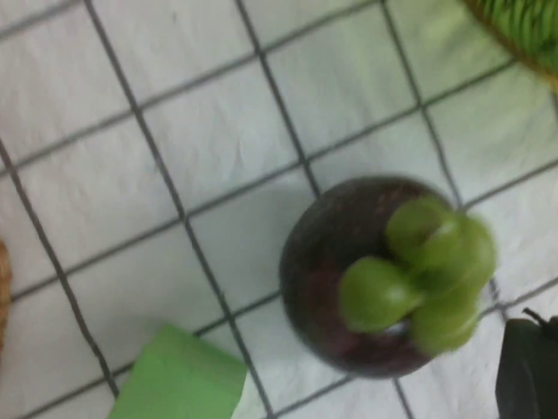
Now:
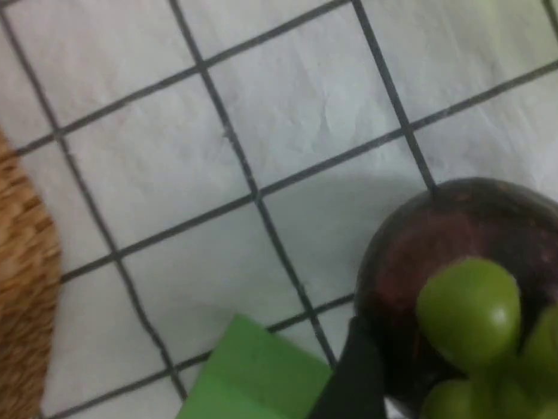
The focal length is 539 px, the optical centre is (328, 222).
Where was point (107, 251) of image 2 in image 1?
[53, 272]
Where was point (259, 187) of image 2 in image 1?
[185, 210]
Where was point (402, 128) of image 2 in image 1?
[300, 160]
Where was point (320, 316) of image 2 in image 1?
[237, 320]
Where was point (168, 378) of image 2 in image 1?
[106, 384]
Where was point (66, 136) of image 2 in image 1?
[18, 172]
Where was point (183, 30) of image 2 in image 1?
[121, 85]
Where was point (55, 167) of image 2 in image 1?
[8, 199]
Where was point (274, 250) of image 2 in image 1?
[200, 262]
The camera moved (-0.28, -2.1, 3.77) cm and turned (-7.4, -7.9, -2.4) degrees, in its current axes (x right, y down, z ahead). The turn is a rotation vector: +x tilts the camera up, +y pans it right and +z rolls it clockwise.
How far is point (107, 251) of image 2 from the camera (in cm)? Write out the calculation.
Match in image 1: (53, 272)
Lens distortion: small
With the camera's turn undone = (53, 272) rotated by (7.4, 7.9, 2.4) degrees = (141, 192)
Shift in y = 192 - 251 = -59 px
Pixels from centre = 192 - 222 = -30 px
Depth = (focal length × move down - pixels from centre × move ahead) / shift = (539 × (-2.1) - (-30) × 3.77) / (-59) = (-1131.9 - (-113.1)) / (-59) = -1018.8 / (-59) = 17.3 cm
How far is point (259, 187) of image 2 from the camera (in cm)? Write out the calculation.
Match in image 1: (185, 210)
Lens distortion: small
With the camera's turn undone = (185, 210) rotated by (7.4, 7.9, 2.4) degrees = (263, 137)
Shift in y = 137 - 187 = -50 px
Pixels from centre = 137 - 222 = -85 px
Depth = (focal length × move down - pixels from centre × move ahead) / shift = (539 × (-2.1) - (-85) × 3.77) / (-50) = (-1131.9 - (-320.45)) / (-50) = -811.45 / (-50) = 16.2 cm
